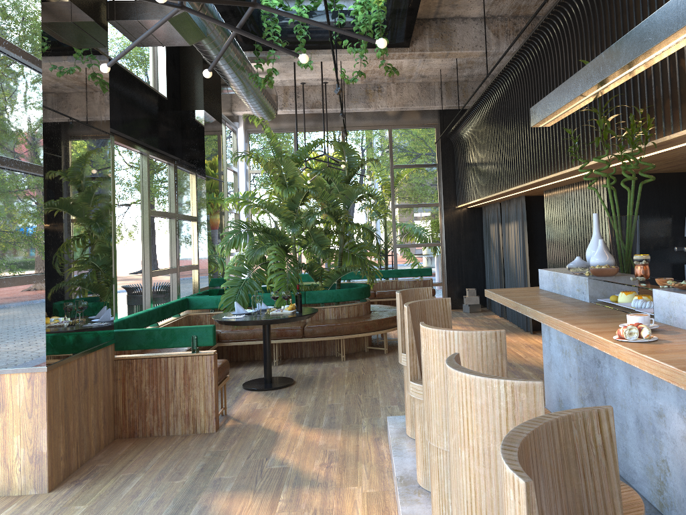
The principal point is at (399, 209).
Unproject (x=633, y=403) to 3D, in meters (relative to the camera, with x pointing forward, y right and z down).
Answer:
(3.06, 1.20, 0.99)

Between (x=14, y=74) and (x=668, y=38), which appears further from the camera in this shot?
(x=14, y=74)

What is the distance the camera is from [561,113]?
4180 mm

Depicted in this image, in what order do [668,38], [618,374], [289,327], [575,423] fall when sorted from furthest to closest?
[289,327] → [618,374] → [668,38] → [575,423]

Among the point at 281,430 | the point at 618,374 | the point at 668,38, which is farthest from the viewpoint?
the point at 281,430

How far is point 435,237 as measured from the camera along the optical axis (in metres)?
12.2

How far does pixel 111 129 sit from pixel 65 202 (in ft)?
5.78

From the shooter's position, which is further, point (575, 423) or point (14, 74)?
point (14, 74)

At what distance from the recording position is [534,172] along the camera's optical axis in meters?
6.71

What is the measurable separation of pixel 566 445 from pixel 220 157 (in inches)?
320

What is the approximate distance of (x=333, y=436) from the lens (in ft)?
14.8

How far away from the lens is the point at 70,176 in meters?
4.14

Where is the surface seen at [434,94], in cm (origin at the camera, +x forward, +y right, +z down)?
(1146, 67, -221)

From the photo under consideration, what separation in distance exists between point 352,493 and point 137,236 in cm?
421

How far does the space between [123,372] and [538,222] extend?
615 centimetres

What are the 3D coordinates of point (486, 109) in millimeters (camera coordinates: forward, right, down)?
(8869, 1294, -1493)

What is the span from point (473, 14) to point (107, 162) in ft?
17.0

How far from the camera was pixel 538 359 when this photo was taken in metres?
6.96

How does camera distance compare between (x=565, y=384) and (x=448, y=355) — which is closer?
(x=448, y=355)

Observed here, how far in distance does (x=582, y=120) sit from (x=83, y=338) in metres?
4.33

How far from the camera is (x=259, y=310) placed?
6053 millimetres

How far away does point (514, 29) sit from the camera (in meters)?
8.16

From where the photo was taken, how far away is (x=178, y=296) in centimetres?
768
